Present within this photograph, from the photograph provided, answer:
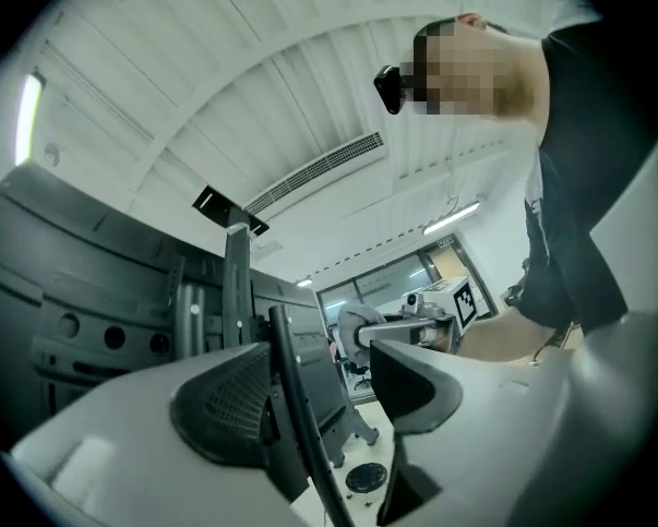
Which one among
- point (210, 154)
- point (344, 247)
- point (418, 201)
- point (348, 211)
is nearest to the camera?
point (210, 154)

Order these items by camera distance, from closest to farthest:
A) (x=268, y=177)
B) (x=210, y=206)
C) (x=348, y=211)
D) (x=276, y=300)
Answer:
(x=210, y=206) → (x=276, y=300) → (x=268, y=177) → (x=348, y=211)

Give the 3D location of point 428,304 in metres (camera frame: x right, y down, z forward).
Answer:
(0.146, 0.061, 0.218)

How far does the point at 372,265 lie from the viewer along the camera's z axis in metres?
3.704

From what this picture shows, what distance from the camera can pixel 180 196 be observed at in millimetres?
1211

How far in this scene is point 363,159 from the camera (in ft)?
4.197

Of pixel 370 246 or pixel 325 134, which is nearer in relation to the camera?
pixel 325 134

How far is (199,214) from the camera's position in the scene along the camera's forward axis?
57.73 inches

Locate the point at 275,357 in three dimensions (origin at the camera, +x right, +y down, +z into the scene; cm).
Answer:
(-12.2, 21.6, 33.7)

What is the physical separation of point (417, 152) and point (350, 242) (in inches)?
72.40

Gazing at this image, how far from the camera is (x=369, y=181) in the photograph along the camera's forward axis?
1.503m

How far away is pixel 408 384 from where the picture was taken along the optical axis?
0.056 m

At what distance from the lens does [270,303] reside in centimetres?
53.6

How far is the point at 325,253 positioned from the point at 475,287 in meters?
3.259

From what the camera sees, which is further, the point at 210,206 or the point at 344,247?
the point at 344,247

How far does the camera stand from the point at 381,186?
158.8cm

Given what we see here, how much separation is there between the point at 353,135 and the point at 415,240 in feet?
8.863

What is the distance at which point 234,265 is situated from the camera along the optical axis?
36.1 centimetres

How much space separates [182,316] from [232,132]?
4.812ft

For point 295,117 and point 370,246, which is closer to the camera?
point 295,117

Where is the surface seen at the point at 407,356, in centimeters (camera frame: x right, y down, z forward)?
(3.5, 4.1, 6.4)

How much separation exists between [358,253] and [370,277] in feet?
2.432

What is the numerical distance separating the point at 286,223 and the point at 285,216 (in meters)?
0.098
